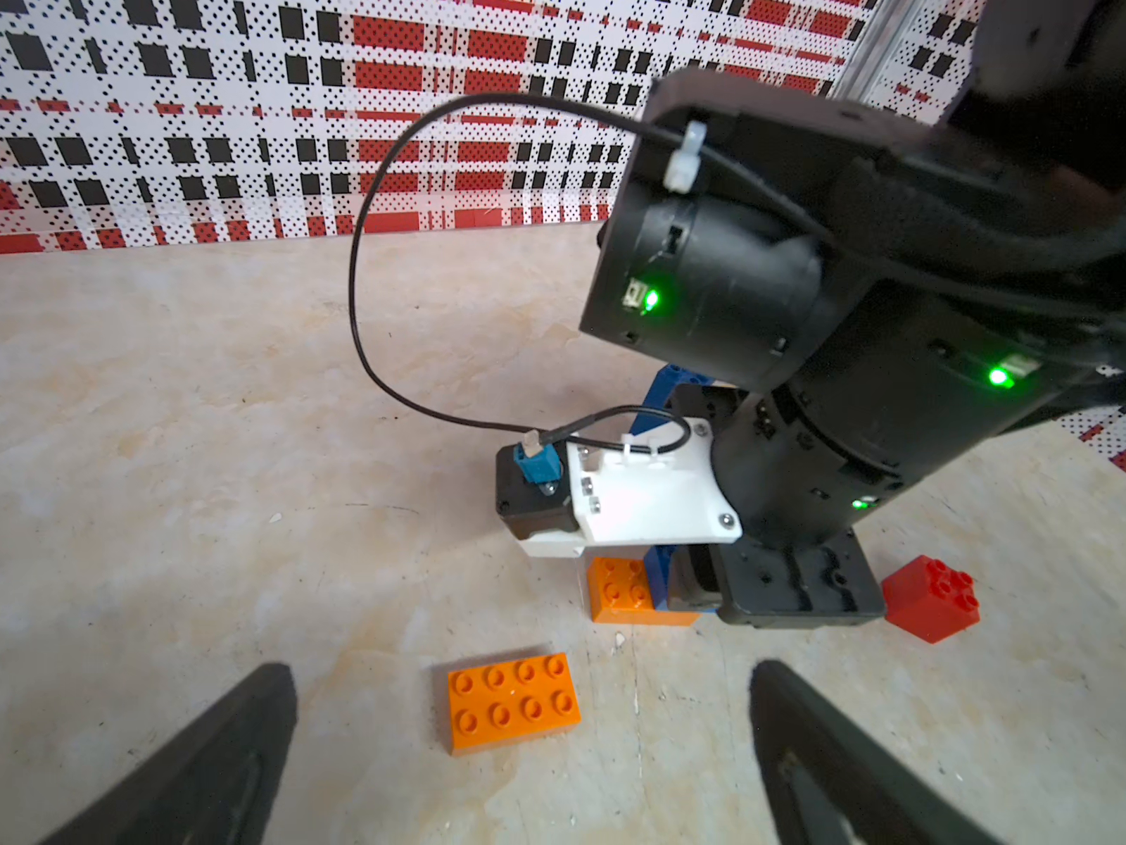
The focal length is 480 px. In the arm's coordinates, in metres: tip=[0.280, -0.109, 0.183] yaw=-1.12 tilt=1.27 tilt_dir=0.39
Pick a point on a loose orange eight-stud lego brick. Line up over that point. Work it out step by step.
Loose orange eight-stud lego brick: at (511, 702)
Spot straight below the gripper: (454, 823)
Error right in the picture ≈ 0.023 m
Error up in the picture ≈ 0.042 m
Picture right, in the arm's axes = (cos(yaw), sin(yaw)) = (cos(-1.12), sin(-1.12)) = (0.436, -0.900)
Picture up, in the arm's axes = (-sin(yaw), cos(yaw)) = (0.900, 0.436)
Move = error right × picture right + error up × picture up = 0.023 × (0.436, -0.900) + 0.042 × (0.900, 0.436) = (0.048, -0.002) m
Goal = tip + move = (0.280, -0.109) + (0.048, -0.002) = (0.328, -0.111) m
Distance to move = √(0.048² + (-0.002)²) = 0.048 m
Lined up already (within 0.02 m)? 0.048 ≥ 0.02, so no
